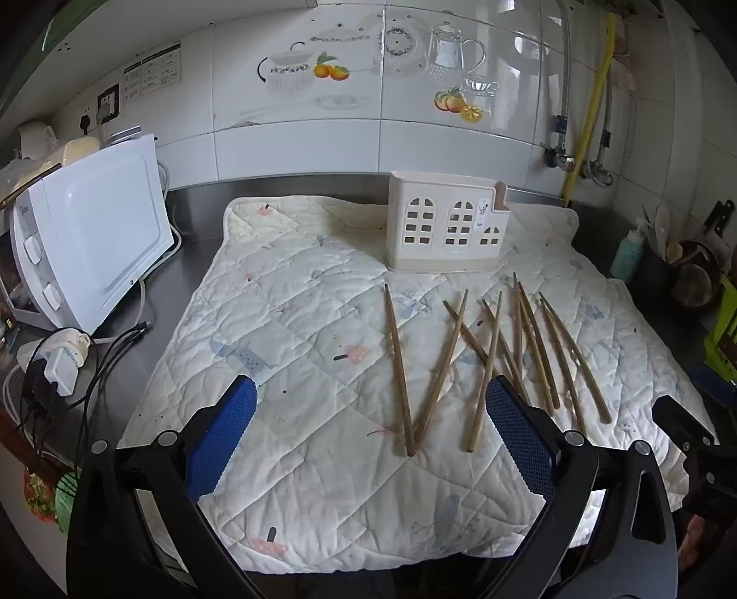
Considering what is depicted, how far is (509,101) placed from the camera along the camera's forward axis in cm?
42.3

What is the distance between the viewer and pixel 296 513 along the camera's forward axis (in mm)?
158

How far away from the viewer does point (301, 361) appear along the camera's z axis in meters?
0.28

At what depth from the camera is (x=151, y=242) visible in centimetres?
40.3

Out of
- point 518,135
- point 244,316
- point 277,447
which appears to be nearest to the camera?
point 277,447

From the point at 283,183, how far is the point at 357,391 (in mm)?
418

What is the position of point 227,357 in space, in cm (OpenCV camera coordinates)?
(-15.6, 6.4, 27.4)

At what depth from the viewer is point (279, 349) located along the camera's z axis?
0.29m

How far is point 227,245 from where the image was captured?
0.49m

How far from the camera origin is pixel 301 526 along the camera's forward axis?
0.15m

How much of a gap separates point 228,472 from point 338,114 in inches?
21.64

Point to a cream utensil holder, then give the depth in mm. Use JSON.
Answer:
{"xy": [445, 228], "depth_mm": 394}

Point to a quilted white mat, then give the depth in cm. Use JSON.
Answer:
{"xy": [300, 323], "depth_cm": 32.5}

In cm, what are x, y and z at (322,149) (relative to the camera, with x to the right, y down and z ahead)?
(-9.4, -28.1, 48.1)

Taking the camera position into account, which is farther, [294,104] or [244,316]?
[294,104]

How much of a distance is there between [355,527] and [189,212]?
0.63m

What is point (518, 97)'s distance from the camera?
0.41m

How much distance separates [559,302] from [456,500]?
34.9 centimetres

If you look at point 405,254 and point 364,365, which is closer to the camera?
point 364,365

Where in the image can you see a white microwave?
[92,244]
